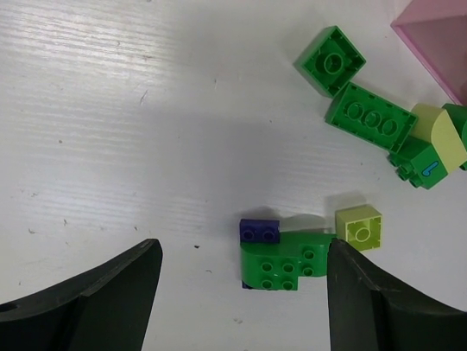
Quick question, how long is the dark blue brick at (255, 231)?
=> 3.1 centimeters
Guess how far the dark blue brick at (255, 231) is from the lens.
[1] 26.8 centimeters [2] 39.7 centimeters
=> [1] 26.8 centimeters
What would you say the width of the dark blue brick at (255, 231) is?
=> 1.8 centimeters
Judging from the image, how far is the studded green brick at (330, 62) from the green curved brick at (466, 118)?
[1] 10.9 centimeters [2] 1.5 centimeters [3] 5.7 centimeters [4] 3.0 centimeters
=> [1] 10.9 centimeters
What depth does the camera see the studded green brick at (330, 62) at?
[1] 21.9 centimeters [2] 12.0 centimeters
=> [1] 21.9 centimeters
